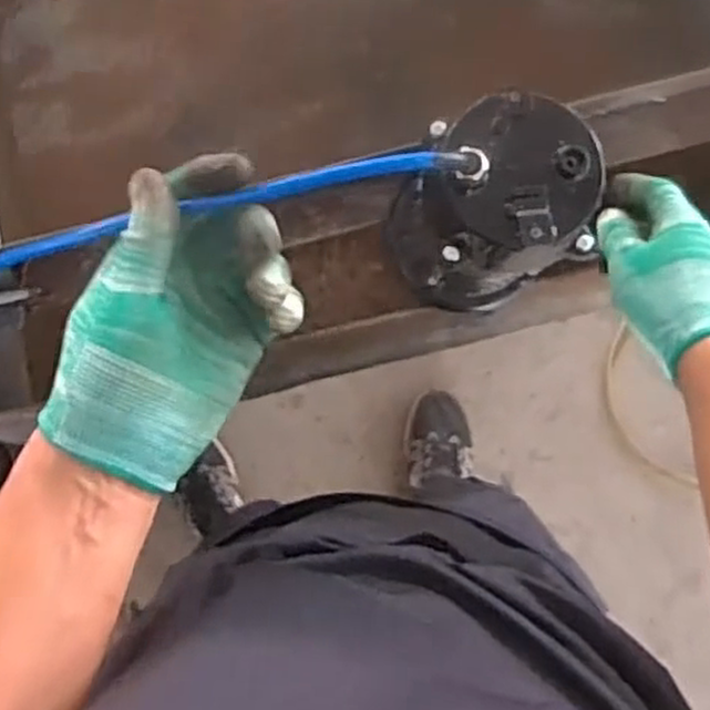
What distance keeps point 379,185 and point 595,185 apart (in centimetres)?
25.5

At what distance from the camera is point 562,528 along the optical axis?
1417 millimetres

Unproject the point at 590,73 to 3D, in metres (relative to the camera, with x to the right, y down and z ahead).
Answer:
(0.242, -0.292, 0.798)

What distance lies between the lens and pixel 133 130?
871 mm

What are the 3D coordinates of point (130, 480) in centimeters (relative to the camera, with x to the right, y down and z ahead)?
(-10.5, 5.4, 38.7)

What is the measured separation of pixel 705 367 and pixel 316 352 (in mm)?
281

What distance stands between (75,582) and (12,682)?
4.3 cm

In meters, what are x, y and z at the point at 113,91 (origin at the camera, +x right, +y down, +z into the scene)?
(-0.271, -0.295, 0.851)

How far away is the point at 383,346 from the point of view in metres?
0.649

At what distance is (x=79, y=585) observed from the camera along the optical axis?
380 mm

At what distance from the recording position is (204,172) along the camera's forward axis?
368 mm

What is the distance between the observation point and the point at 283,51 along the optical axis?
0.868m

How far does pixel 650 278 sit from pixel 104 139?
24.07 inches

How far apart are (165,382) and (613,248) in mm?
324

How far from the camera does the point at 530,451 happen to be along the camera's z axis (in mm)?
1418

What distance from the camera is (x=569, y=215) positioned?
1.362ft

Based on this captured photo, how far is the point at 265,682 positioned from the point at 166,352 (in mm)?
139

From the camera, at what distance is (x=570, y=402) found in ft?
4.506
